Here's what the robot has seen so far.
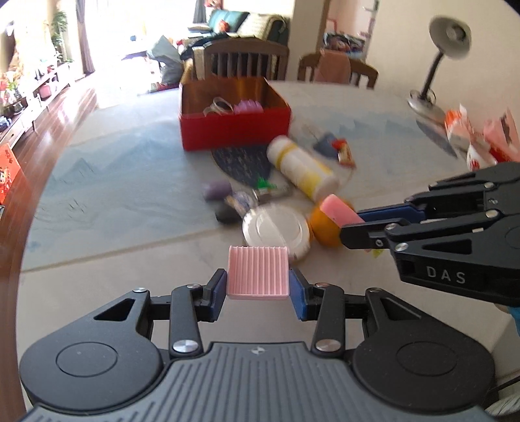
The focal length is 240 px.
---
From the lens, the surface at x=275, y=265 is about 162 millimetres away.
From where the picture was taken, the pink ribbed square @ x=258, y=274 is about 158 millimetres away.
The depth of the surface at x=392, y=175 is 389 millimetres.
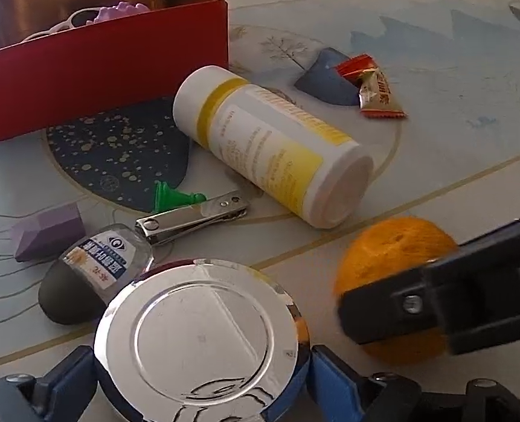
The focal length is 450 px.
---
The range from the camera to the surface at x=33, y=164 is 251 millimetres.
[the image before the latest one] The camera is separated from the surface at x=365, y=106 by 594 millimetres.
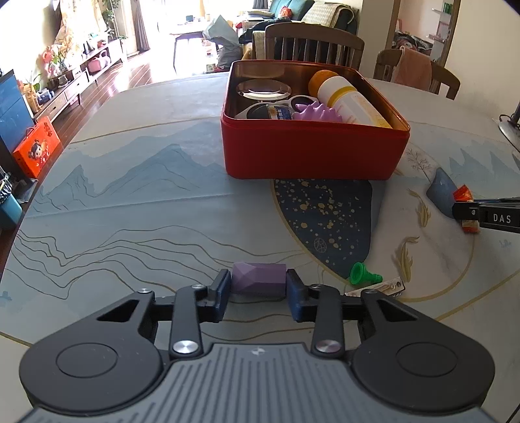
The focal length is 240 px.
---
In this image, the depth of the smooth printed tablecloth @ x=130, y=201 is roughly 216 millimetres.
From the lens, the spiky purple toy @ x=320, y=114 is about 213 millimetres away.
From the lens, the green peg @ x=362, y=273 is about 161 millimetres away.
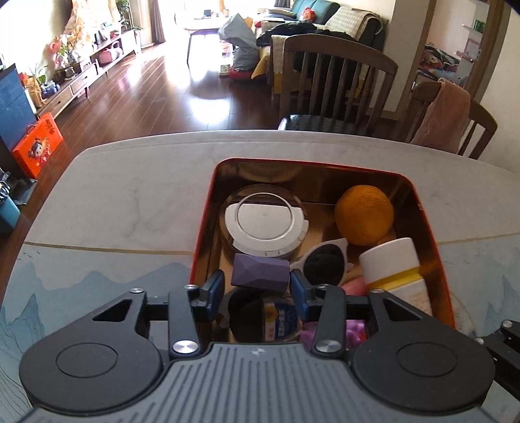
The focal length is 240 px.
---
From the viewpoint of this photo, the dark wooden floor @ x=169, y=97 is 1940 millimetres away.
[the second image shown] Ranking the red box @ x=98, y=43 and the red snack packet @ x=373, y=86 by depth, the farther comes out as the red snack packet.
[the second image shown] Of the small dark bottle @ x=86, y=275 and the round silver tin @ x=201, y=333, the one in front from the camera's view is the round silver tin.
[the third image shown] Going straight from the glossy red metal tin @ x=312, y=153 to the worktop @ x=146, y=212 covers 160 millimetres.
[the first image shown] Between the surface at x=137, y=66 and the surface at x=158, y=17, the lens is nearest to the surface at x=137, y=66.
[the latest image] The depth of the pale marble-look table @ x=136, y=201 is 250 millimetres.
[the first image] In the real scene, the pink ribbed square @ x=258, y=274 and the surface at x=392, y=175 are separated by 356 millimetres, point to point.
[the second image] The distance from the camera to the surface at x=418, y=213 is 238 millimetres.
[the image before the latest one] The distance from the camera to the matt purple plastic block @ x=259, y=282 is 145 millimetres.
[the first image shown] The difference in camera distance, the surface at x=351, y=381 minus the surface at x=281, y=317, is -175 millimetres.
